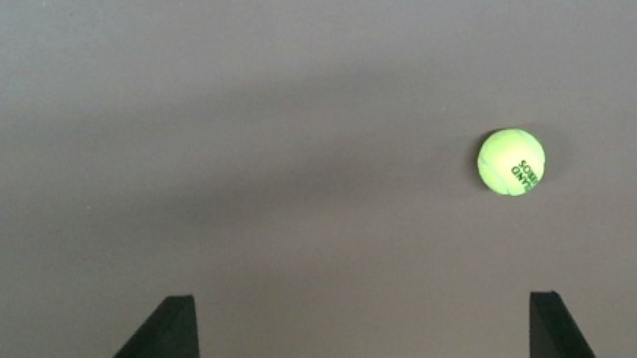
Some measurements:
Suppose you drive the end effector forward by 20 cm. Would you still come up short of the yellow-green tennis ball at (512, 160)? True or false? true
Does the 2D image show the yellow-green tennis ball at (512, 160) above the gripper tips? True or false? true
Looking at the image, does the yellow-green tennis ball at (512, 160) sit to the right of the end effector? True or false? true
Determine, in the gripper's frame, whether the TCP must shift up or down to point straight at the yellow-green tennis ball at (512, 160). down
